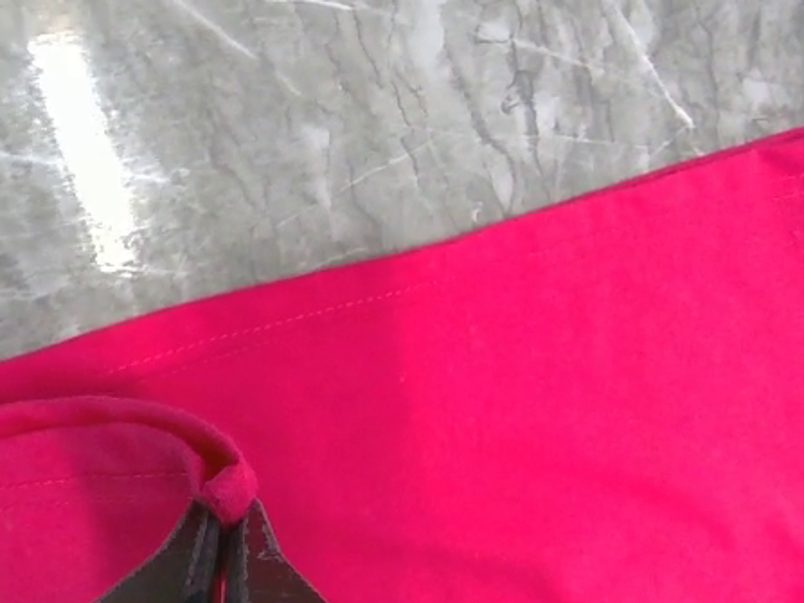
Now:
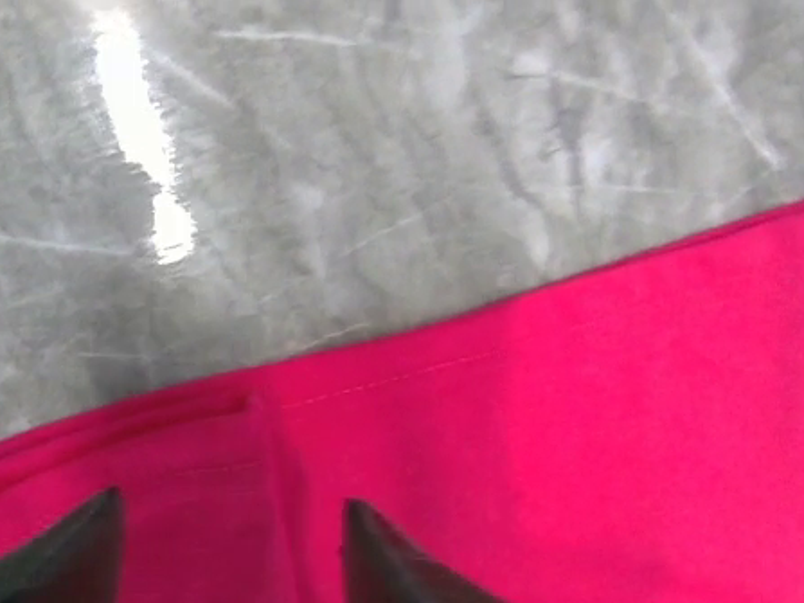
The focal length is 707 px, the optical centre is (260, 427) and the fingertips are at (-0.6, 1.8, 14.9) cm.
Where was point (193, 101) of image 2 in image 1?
[222, 52]
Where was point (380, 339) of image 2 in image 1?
[353, 267]
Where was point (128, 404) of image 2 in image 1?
[162, 315]
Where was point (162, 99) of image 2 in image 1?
[197, 49]
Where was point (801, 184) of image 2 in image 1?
[709, 141]
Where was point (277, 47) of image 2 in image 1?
[290, 9]
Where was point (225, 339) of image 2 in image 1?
[247, 258]
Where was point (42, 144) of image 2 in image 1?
[95, 83]
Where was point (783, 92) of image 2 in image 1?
[693, 63]
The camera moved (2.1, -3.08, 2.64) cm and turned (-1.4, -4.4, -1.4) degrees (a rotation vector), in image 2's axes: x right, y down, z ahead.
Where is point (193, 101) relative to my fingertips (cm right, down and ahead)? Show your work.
Match in image 1: (222, 52)
Lens distortion: small
Corrected for the turn = (222, 52) rotated by (1.4, 4.4, 1.4) degrees = (286, 30)
Shift in x = 286 - 193 = 93 px
Pixels from centre = 286 - 260 = 26 px
Depth = (focal length * move right - pixels from centre * move ahead) / shift = (707 * 2.1 - 26 * 2.64) / 93 = (1484.7 - 68.64) / 93 = 1416.06 / 93 = 15.2 cm
Right of the camera = (x - centre x) * depth / focal length = (193 - 260) * 15.2 / 707 = -1.4 cm
Down from the camera = (y - centre y) * depth / focal length = (101 - 427) * 15.2 / 707 = -7.0 cm
From the fingertips = (right, down, depth) - fingertips = (-1.4, -7.0, 15.2) - (-0.6, 1.8, 14.9) = (-0.8, -8.8, 0.3) cm
If I closed now, would that point be between the fingertips? no
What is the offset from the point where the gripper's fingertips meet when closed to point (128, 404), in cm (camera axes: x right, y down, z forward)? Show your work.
Match in image 1: (162, 315)
Lens distortion: small
Corrected for the turn = (162, 315) rotated by (1.4, 4.4, 1.4) degrees = (220, 296)
Shift in y = 296 - 404 = -108 px
Pixels from centre = 296 - 427 = -131 px
Depth = (focal length * move down - pixels from centre * move ahead) / shift = (707 * (-3.08) - (-131) * 2.64) / (-108) = (-2177.56 - (-345.84)) / (-108) = -1831.72 / (-108) = 17.0 cm
Right of the camera = (x - centre x) * depth / focal length = (128 - 260) * 17.0 / 707 = -3.2 cm
Down from the camera = (y - centre y) * depth / focal length = (404 - 427) * 17.0 / 707 = -0.6 cm
From the fingertips = (right, down, depth) - fingertips = (-3.2, -0.6, 17.0) - (-0.6, 1.8, 14.9) = (-2.6, -2.4, 2.1) cm
If I closed now, would that point be between the fingertips? no
